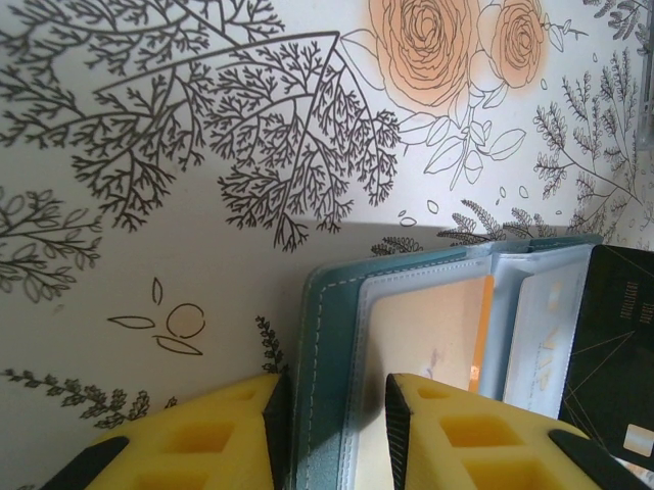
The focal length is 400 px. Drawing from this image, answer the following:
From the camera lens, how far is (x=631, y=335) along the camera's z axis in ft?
0.510

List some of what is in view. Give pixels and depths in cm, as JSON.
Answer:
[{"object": "dark grey card", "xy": [613, 346], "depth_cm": 15.9}]

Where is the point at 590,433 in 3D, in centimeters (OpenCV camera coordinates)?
(10.8, 7.8, 16.4)

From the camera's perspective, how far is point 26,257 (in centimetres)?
6.1

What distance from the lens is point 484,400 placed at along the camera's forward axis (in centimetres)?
7.3

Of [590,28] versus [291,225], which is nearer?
[291,225]

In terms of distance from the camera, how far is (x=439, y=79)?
10.6cm

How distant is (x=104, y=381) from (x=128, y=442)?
15 mm

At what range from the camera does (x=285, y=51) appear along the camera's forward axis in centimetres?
8.0

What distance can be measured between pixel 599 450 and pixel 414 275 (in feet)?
0.157

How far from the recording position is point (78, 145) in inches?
2.46

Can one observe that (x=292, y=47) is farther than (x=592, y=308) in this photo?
No

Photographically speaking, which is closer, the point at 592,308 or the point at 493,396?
the point at 493,396

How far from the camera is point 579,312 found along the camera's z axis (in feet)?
0.549

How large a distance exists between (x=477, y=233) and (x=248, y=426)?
0.307ft

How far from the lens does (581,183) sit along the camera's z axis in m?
0.165

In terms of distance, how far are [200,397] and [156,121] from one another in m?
0.051

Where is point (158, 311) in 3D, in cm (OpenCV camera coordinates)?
(-3.2, 1.2, 7.4)
